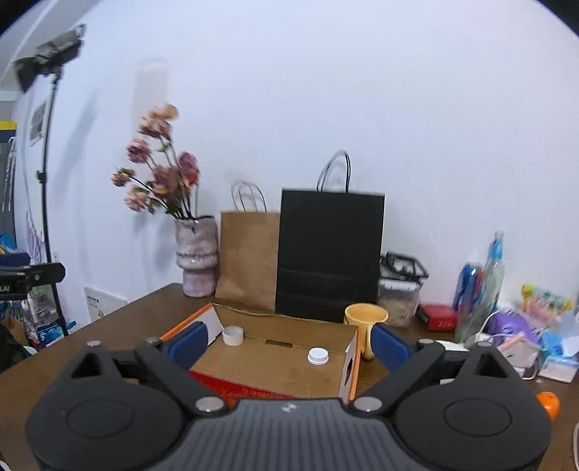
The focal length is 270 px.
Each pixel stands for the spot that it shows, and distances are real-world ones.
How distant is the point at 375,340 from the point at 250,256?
65.2cm

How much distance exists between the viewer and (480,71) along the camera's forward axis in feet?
1.596

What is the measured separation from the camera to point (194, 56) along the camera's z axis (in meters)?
0.728

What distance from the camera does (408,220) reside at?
67.5 centimetres

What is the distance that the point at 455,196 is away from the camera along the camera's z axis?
0.616m

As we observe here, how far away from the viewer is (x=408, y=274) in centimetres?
61.0

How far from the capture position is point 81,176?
1.034m

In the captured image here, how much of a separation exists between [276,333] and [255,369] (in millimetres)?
107

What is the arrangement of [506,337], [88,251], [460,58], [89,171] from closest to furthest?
[506,337]
[460,58]
[89,171]
[88,251]

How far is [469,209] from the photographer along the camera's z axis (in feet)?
2.001

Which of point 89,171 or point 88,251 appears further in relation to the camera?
point 88,251

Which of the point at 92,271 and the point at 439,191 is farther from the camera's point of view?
the point at 92,271

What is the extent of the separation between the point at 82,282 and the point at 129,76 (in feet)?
3.689

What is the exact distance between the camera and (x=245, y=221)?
0.758m

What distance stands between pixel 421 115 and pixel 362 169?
0.776ft

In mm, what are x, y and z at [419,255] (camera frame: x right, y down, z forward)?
(356, -14, 686)

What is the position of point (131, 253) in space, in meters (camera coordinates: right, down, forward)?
(-0.679, -0.030, 1.009)

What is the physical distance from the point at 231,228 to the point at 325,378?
0.510m

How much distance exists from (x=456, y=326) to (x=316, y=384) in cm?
41.4

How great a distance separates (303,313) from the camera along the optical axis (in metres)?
0.694

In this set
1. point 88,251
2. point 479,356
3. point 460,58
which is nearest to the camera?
point 479,356

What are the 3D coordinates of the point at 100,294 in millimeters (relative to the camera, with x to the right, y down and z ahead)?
(-998, 177, 1149)

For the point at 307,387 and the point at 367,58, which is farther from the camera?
the point at 367,58
